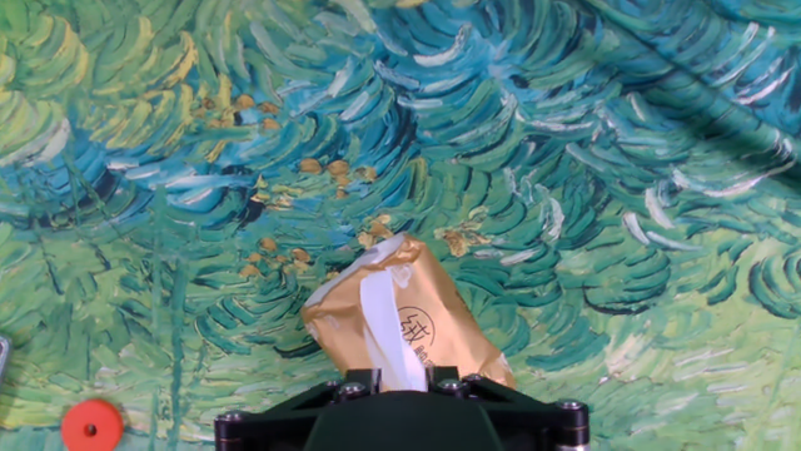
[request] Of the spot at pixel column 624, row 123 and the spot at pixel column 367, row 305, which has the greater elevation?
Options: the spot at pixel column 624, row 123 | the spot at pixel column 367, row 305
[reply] the spot at pixel column 367, row 305
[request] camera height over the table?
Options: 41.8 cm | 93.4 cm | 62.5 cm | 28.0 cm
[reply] 41.8 cm
